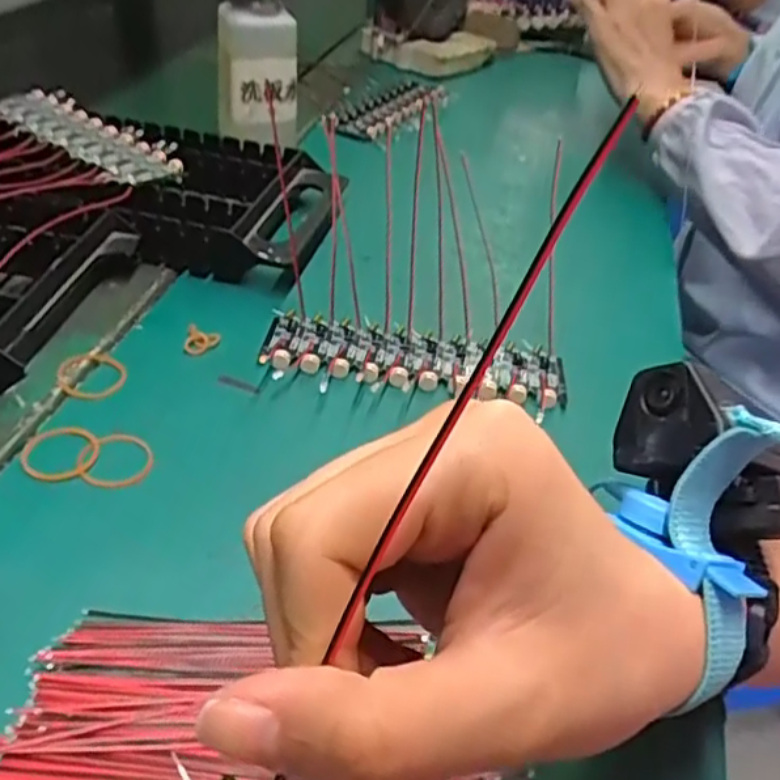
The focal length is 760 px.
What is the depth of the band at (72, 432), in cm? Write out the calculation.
Opposite edges: (19, 462), (100, 446)
Actual span ≈ 3.7 cm
Apparent span = √((100 - 19)² + (462 - 446)²) = 83 px
Distance = focal length × actual span / apparent span = 760 × 3.7 / 83 = 33.9 cm
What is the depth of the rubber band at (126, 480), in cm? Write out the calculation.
Opposite edges: (77, 461), (154, 461)
Actual span ≈ 3.4 cm
Apparent span = 154 - 77 = 77 px
Distance = focal length × actual span / apparent span = 760 × 3.4 / 77 = 33.6 cm
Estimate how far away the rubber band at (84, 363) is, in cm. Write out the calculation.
Opposite edges: (56, 375), (127, 375)
Actual span ≈ 3.6 cm
Apparent span = 127 - 56 = 71 px
Distance = focal length × actual span / apparent span = 760 × 3.6 / 71 = 38.5 cm
